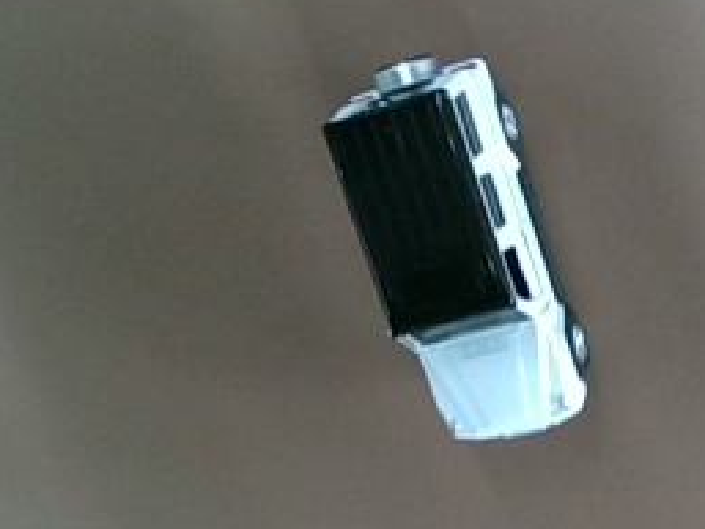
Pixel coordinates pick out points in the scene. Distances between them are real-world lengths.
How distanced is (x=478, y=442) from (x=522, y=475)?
0.80 inches

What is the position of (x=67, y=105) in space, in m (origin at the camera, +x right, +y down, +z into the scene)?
(-0.105, -0.060, 0.420)

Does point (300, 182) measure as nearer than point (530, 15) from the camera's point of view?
No

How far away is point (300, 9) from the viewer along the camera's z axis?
37.7 centimetres

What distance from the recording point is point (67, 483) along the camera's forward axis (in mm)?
464

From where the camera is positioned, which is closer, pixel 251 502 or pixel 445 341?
pixel 445 341

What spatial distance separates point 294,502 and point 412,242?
0.142m

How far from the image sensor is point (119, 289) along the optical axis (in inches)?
16.99

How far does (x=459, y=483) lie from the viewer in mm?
400

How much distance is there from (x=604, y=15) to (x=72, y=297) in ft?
0.771

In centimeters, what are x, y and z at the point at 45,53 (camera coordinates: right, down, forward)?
(-11.2, -7.9, 41.7)

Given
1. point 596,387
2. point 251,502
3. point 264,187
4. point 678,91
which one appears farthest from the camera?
point 251,502

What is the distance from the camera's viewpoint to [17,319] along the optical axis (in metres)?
0.452

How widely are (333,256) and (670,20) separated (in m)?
0.148

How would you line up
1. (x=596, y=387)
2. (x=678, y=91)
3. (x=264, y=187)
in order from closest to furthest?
(x=678, y=91) < (x=596, y=387) < (x=264, y=187)

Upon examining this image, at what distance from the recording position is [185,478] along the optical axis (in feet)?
1.453

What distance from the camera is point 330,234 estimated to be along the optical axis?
0.395m

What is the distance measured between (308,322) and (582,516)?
125 mm

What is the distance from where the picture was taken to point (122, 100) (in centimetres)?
41.1

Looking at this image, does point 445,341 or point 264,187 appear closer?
point 445,341

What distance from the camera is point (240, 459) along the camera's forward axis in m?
0.432

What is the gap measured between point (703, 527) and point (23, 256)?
0.281 m

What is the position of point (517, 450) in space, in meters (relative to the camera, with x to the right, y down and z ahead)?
(0.061, 0.069, 0.389)
